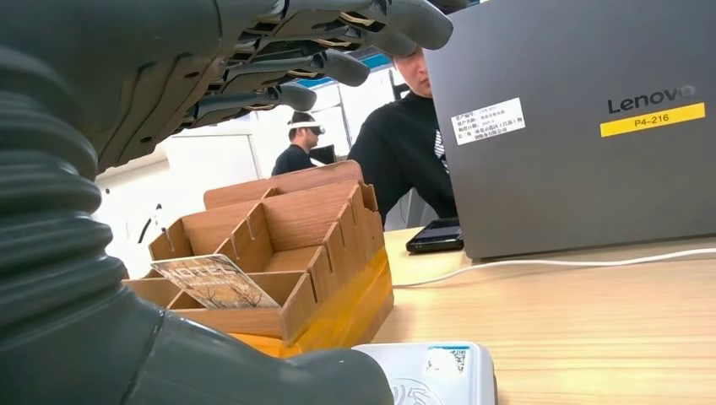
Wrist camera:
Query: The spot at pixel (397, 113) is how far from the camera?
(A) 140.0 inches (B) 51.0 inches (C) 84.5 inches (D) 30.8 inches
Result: D
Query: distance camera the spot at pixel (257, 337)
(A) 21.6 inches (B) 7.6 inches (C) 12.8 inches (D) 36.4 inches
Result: B
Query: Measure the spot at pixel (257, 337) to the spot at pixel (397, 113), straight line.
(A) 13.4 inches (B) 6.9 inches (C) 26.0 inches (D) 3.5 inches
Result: C
